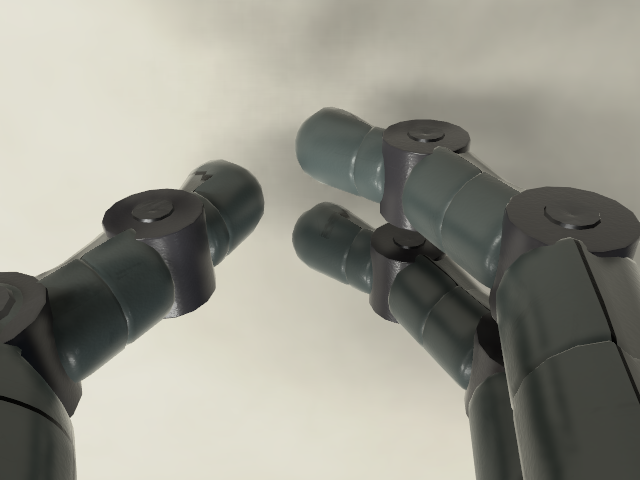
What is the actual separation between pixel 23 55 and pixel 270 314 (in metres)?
0.108

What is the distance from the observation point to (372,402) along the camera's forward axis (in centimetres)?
22.5

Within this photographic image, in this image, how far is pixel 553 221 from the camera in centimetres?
7.6

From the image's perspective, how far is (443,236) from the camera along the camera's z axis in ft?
0.300

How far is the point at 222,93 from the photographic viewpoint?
0.154 m

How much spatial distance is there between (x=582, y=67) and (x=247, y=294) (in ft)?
0.404

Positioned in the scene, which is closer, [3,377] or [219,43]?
[3,377]

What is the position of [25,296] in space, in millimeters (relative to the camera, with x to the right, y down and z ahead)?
(-43, 8, 83)

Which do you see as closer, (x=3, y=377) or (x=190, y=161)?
(x=3, y=377)

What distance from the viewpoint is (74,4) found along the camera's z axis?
140 mm

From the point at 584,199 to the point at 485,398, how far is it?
0.107 ft

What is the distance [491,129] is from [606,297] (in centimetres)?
10.9

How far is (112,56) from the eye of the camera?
148 mm

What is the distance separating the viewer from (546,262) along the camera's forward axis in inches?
2.74

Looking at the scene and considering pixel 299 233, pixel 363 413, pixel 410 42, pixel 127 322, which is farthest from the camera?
pixel 363 413

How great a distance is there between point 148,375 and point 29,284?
0.134 m

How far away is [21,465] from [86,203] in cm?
12.1

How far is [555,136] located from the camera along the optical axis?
0.167m

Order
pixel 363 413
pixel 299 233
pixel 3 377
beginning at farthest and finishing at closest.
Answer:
pixel 363 413 > pixel 299 233 > pixel 3 377

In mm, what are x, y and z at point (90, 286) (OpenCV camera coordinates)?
(-36, 7, 88)

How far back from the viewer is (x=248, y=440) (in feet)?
0.767

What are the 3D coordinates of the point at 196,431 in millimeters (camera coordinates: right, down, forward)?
(-50, 78, 229)
